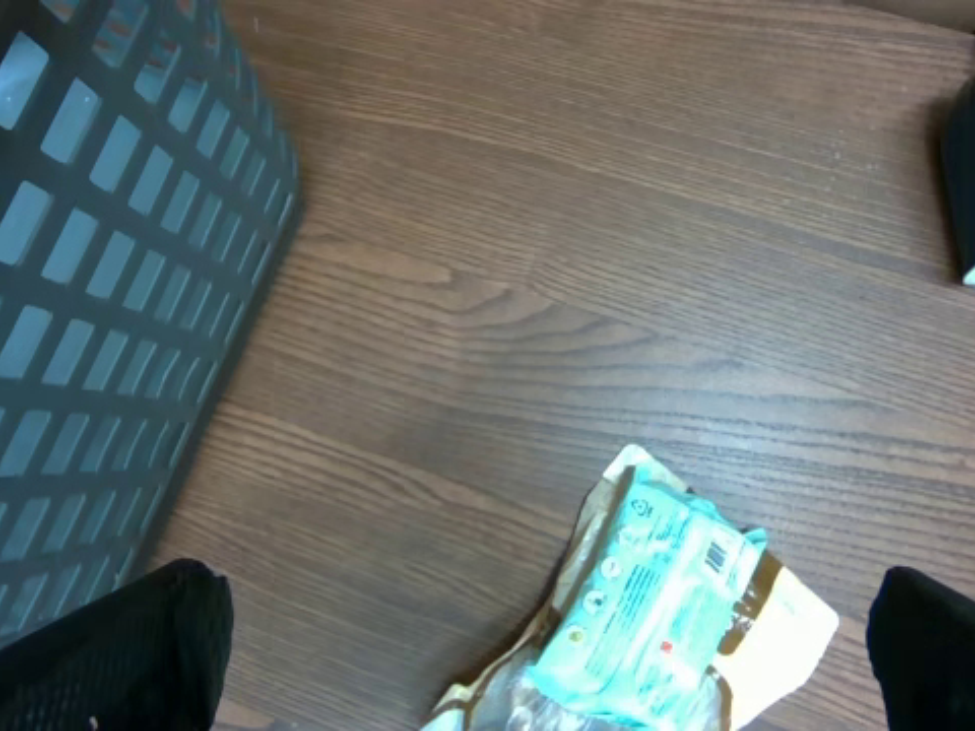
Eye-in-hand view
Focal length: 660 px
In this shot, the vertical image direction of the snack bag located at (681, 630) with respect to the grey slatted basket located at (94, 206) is down.
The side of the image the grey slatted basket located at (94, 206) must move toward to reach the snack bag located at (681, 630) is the right.
